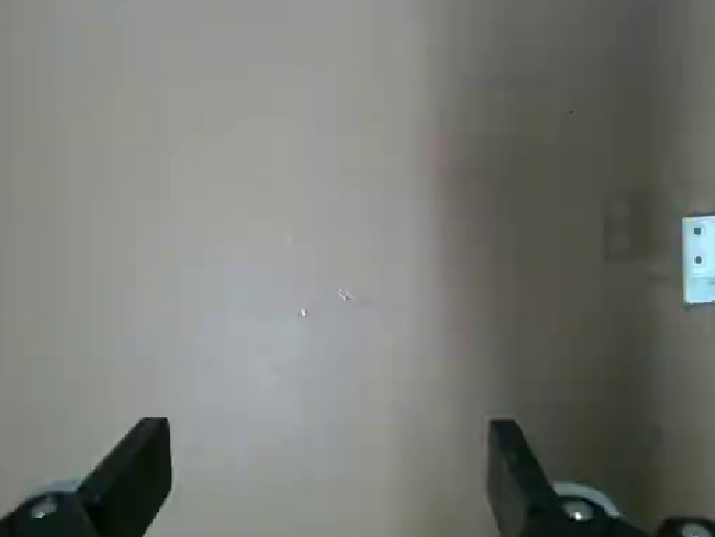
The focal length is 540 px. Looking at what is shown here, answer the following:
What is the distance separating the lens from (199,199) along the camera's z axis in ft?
2.032

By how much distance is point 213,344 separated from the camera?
2.107 ft

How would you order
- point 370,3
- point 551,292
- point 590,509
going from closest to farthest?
point 590,509 < point 370,3 < point 551,292

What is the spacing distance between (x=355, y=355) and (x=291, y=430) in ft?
0.397

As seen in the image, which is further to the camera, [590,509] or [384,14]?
[384,14]

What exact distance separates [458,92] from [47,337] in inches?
22.03

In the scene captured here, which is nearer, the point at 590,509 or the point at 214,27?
the point at 590,509

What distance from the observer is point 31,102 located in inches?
23.90

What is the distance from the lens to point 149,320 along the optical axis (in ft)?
2.099

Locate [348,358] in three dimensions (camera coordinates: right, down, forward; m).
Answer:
(-0.011, 0.105, 0.641)

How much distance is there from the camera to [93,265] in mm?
632

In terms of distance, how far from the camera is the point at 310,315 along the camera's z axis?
63.5cm

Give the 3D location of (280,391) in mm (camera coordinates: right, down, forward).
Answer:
(-92, 146, 648)

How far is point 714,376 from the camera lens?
2.079 ft

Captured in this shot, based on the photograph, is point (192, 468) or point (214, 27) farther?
point (192, 468)

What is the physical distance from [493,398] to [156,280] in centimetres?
42.1

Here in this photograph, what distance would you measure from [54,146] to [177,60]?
17.3 cm

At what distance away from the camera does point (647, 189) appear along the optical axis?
0.607m

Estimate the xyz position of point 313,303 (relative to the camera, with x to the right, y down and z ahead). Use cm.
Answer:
(-5.1, 4.1, 63.3)

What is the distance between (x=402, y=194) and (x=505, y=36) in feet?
0.682

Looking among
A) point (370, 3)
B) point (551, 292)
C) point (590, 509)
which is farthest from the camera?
point (551, 292)

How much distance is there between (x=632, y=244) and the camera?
2.018ft

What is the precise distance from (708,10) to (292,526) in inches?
30.25
